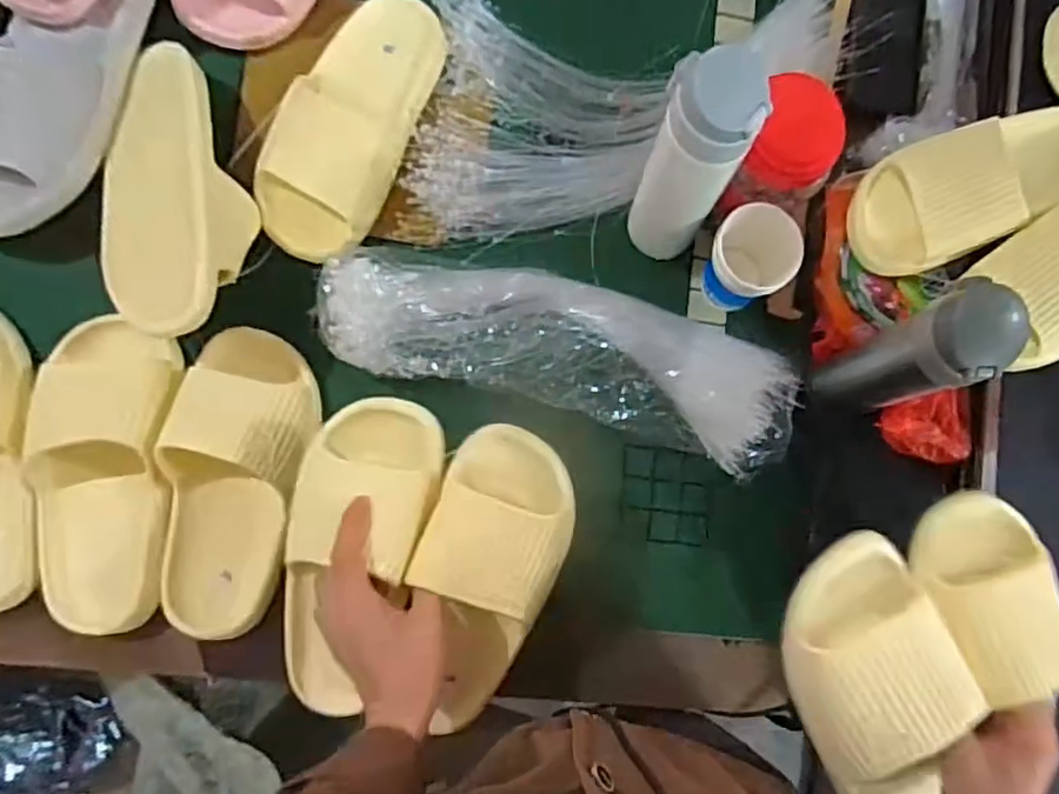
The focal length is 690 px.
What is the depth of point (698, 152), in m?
0.517
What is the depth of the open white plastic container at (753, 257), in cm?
61.9
